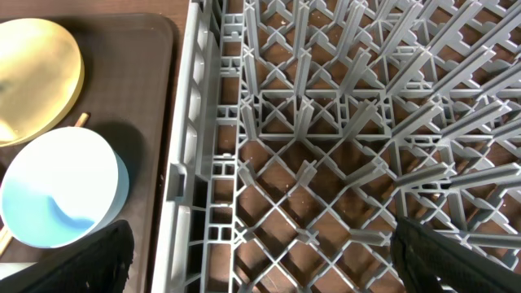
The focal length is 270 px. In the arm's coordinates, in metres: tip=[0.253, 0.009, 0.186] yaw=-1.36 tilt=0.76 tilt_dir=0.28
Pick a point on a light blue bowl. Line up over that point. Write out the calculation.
Light blue bowl: pixel (63, 188)
Going straight down, the gripper lands at: (270, 238)
Offset right in the picture ≈ -0.235 m
Offset up in the picture ≈ 0.050 m
Picture right, in the arm's axes = (cos(yaw), sin(yaw)) = (cos(-1.36), sin(-1.36)) = (0.209, -0.978)
Picture up, in the arm's axes = (-sin(yaw), cos(yaw)) = (0.978, 0.209)
Move = offset right × picture right + offset up × picture up = -0.235 × (0.209, -0.978) + 0.050 × (0.978, 0.209) = (0.000, 0.240) m
New position = tip + move = (0.253, 0.009) + (0.000, 0.240) = (0.253, 0.249) m
Distance to move = √(0.000² + 0.240²) = 0.240 m
Lined up to begin with (within 0.02 m)? 0.240 ≥ 0.02, so no
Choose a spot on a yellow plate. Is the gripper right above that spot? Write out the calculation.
Yellow plate: pixel (42, 73)
Going straight down, the gripper lands at: (270, 238)
Offset right in the picture ≈ -0.303 m
Offset up in the picture ≈ 0.203 m
Picture right, in the arm's axes = (cos(yaw), sin(yaw)) = (cos(-1.36), sin(-1.36)) = (0.209, -0.978)
Picture up, in the arm's axes = (-sin(yaw), cos(yaw)) = (0.978, 0.209)
Move = offset right × picture right + offset up × picture up = -0.303 × (0.209, -0.978) + 0.203 × (0.978, 0.209) = (0.135, 0.339) m
New position = tip + move = (0.253, 0.009) + (0.135, 0.339) = (0.388, 0.348) m
Distance to move = √(0.135² + 0.339²) = 0.365 m
Lined up (within 0.02 m)? 0.365 ≥ 0.02, so no
